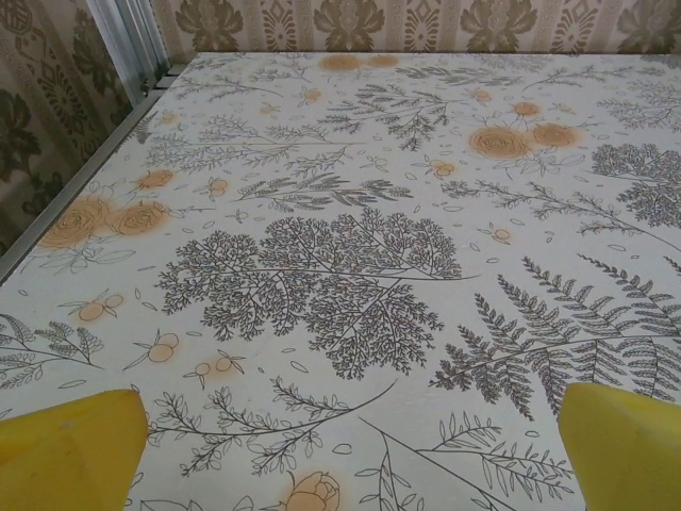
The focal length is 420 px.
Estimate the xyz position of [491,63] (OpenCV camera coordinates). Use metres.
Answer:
(0.135, -0.177, 0.378)

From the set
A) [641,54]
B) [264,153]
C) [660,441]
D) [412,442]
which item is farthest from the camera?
[641,54]

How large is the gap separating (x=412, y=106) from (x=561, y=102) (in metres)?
0.118

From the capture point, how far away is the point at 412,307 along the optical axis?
0.651 ft

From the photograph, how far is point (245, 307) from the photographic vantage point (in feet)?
0.662

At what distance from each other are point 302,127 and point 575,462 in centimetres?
27.8

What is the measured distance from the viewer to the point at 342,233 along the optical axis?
9.22 inches

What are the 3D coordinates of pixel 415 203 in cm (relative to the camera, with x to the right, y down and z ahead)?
(4.3, -3.1, 24.9)

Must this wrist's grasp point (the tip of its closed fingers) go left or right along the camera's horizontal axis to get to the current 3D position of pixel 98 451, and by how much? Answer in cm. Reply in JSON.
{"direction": "left", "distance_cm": 4.9}

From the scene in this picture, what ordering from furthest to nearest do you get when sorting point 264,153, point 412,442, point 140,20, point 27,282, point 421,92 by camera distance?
point 140,20
point 421,92
point 264,153
point 27,282
point 412,442

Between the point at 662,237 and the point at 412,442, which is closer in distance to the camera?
the point at 412,442

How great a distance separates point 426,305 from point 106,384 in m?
0.147

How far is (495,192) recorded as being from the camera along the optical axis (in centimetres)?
25.3

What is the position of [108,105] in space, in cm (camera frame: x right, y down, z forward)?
(-23.2, -14.8, 40.3)

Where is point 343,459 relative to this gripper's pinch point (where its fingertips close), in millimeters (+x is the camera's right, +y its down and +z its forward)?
(-2, 41, 59)

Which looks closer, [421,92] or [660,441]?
[660,441]

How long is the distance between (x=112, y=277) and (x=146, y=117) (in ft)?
0.565

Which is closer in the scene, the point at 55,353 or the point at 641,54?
the point at 55,353

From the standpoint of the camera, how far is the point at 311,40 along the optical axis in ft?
1.382

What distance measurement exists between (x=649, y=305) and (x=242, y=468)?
0.195 metres

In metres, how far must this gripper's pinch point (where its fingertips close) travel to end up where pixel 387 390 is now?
0.081

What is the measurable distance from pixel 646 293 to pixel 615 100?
20.1 centimetres

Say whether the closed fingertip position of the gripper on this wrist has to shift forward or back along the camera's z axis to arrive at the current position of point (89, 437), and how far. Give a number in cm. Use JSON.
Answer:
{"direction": "back", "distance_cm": 1.7}

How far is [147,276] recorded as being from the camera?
218 mm

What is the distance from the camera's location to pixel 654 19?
0.374m

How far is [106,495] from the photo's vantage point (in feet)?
0.267

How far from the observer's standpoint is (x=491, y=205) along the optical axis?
245 mm
